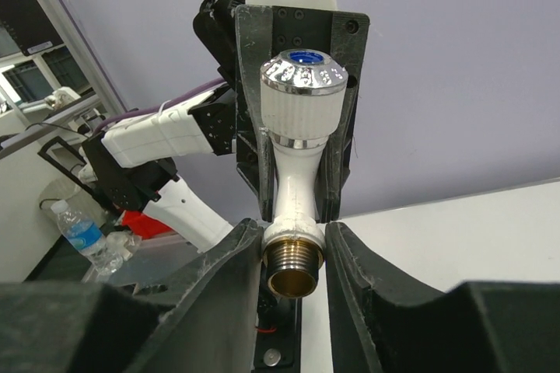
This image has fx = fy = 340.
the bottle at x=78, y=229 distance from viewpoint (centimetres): 79.1
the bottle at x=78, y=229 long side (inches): 8.9
